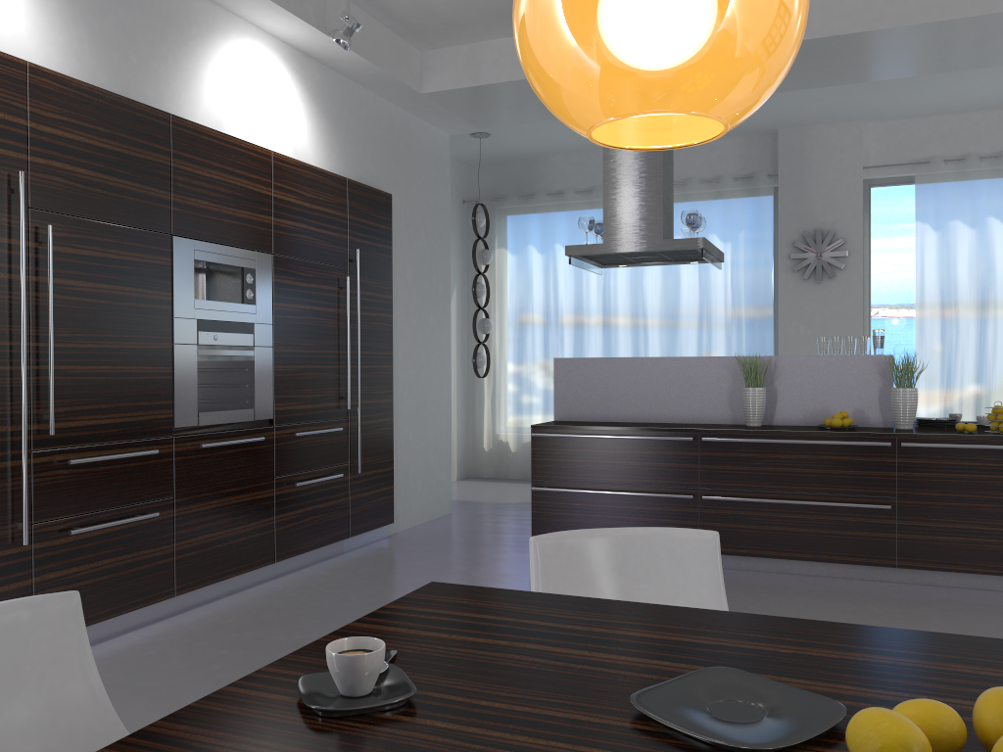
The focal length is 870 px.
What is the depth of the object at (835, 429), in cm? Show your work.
Edges: (816, 429), (858, 427)
Real size ≈ 25.2 cm
Size in the image = √((858 - 816)² + (429 - 427)²) = 42 px
Distance = focal length × real size / size in the image = 870 × 25.2 / 42 = 522.0 cm
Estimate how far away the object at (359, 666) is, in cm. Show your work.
Edges: (327, 665), (386, 665)
Real size ≈ 8.1 cm
Size in the image = 386 - 327 = 59 px
Distance = focal length × real size / size in the image = 870 × 8.1 / 59 = 119.4 cm
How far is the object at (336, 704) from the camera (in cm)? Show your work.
Edges: (300, 697), (414, 684)
Real size ≈ 15.9 cm
Size in the image = √((414 - 300)² + (697 - 684)²) = 115 px
Distance = focal length × real size / size in the image = 870 × 15.9 / 115 = 120.3 cm
